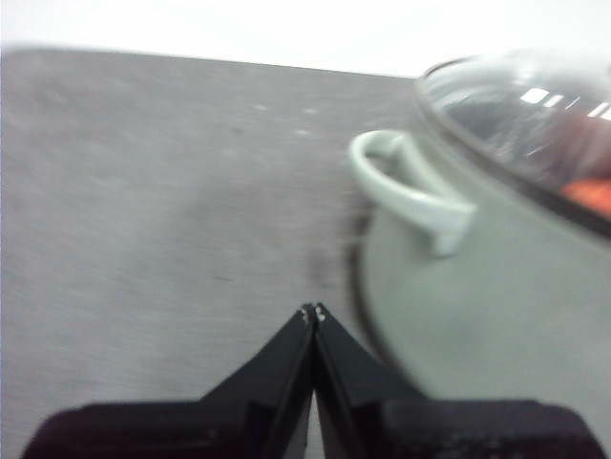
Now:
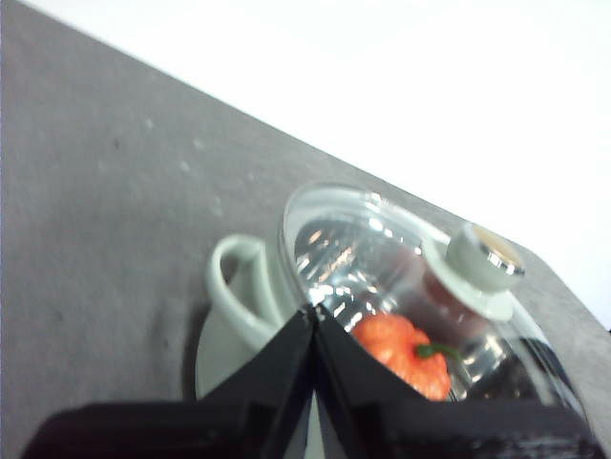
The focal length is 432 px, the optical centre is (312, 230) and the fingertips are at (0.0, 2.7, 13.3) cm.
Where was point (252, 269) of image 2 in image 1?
[400, 158]
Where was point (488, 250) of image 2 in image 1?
out of view
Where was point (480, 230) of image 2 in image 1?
out of view
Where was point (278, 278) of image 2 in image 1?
[435, 154]
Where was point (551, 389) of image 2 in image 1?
out of view
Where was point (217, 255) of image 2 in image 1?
[357, 148]
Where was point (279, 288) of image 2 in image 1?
[440, 163]
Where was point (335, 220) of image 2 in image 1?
[481, 103]
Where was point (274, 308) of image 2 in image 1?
[439, 183]
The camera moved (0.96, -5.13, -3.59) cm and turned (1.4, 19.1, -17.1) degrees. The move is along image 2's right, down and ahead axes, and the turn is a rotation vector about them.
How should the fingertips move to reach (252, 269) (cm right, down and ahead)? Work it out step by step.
Match in image 1: (400, 158)
Lens distortion: small
Corrected for the turn = (400, 158) rotated by (-1.4, -19.1, 17.1) degrees = (272, 177)
Disparity in y = 177 - 269 = -92 px
Pixels from centre = 177 - 230 = -53 px
Depth = (focal length · move down - pixels from centre · move ahead) / disparity = (432 · (-5.13) - (-53) · (-3.59)) / (-92) = (-2216.16 - 190.27) / (-92) = -2406.43 / (-92) = 26.2 cm
Right of the camera = (x - centre x) · depth / focal length = (252 - 312) · 26.2 / 432 = -3.6 cm
Down from the camera = (y - centre y) · depth / focal length = (269 - 230) · 26.2 / 432 = 2.4 cm
From the fingertips = (right, down, depth) - fingertips = (-3.6, 2.4, 26.2) - (0.0, 2.7, 13.3) = (-3.6, -0.3, 12.9) cm
Is that point where the fingertips would close? no
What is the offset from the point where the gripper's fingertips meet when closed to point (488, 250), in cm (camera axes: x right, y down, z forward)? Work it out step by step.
Match in image 1: out of view, so can't triangulate
Depth by eye ≈ 25.5 cm
Right of the camera = (x - centre x) · depth / focal length = (488 - 312) · 25.5 / 432 = 10.4 cm
Down from the camera = (y - centre y) · depth / focal length = (250 - 230) · 25.5 / 432 = 1.2 cm
From the fingertips = (right, down, depth) - fingertips = (10.4, 1.2, 25.5) - (0.0, 2.7, 13.3) = (10.4, -1.5, 12.2) cm
Is that point where the fingertips would close? no
